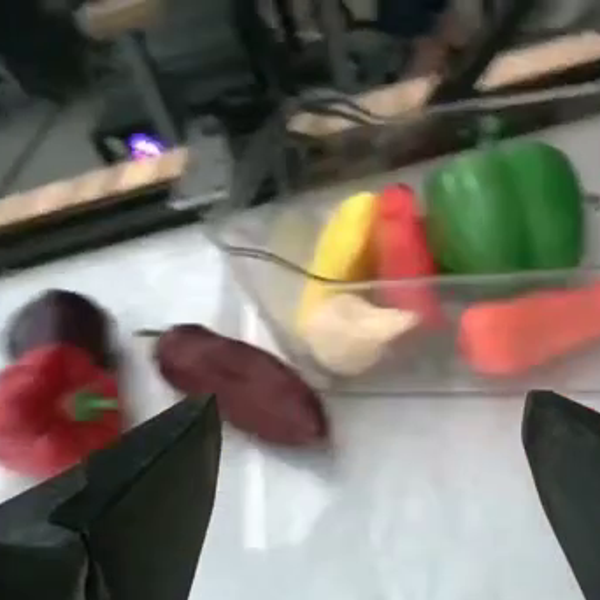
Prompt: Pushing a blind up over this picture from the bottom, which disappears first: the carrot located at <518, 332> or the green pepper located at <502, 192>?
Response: the carrot

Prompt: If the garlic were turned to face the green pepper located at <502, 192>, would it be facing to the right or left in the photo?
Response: right

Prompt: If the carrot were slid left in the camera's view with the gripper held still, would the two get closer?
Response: yes

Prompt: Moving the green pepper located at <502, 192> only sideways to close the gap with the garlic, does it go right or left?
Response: left

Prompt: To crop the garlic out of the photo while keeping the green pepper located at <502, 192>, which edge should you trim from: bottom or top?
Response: bottom

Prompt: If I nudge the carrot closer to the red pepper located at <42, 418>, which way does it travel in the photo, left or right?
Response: left

